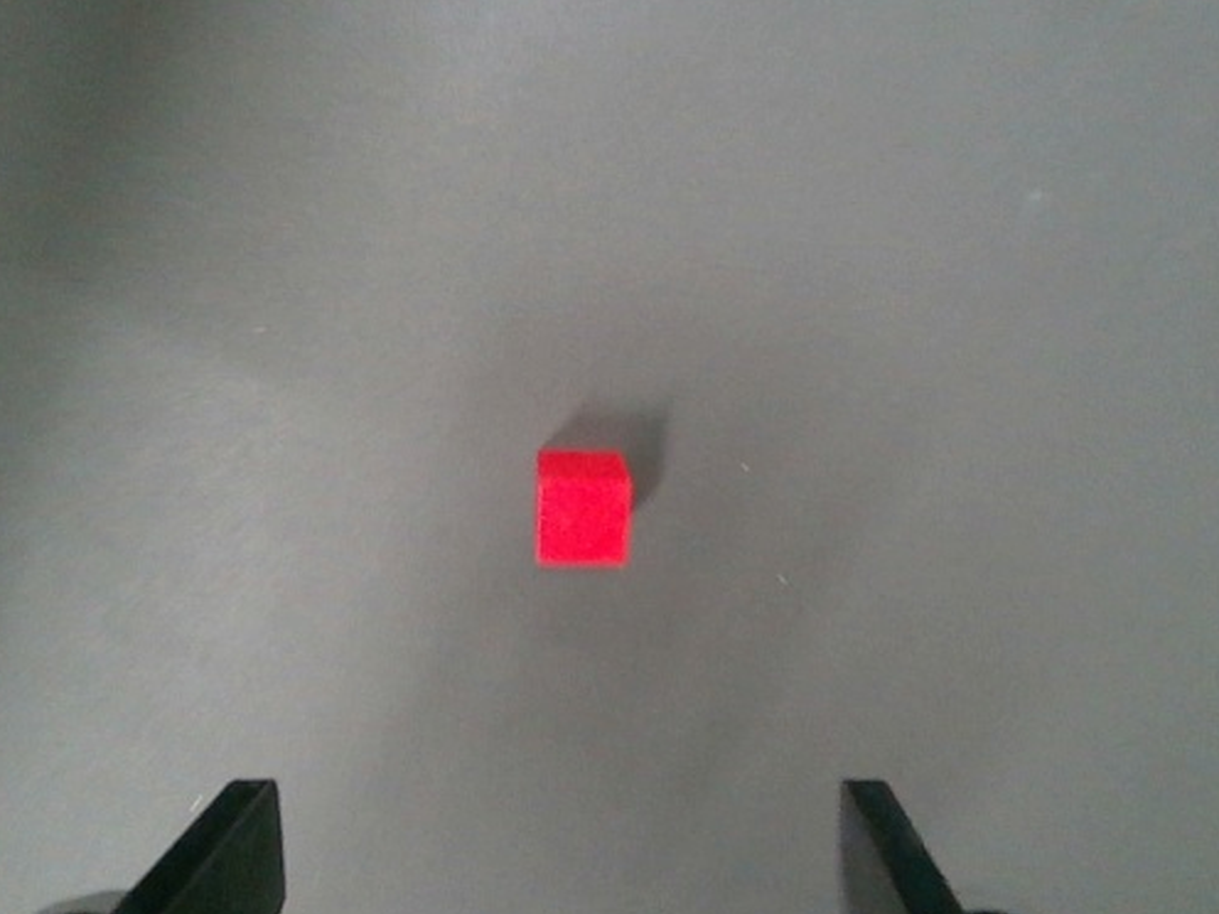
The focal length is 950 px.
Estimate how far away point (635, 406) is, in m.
0.375
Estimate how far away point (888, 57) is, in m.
0.333
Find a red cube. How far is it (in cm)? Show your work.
Location: (583, 487)
Edge pixels: (536, 508), (630, 508)
Apparent span = 630 - 536 = 94 px
True span ≈ 3.2 cm
Depth = focal length × true span / apparent span = 950 × 3.2 / 94 = 32.3 cm
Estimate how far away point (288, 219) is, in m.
0.343
